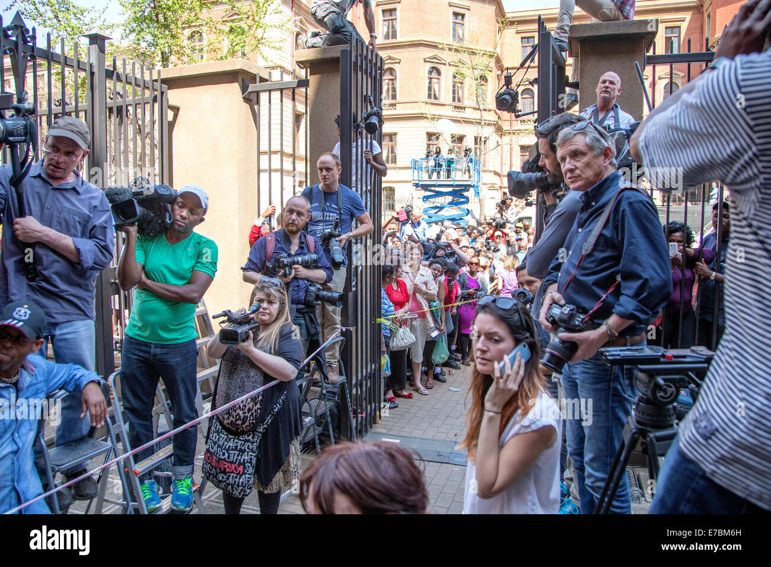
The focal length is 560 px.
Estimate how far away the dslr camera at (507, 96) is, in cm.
516.8
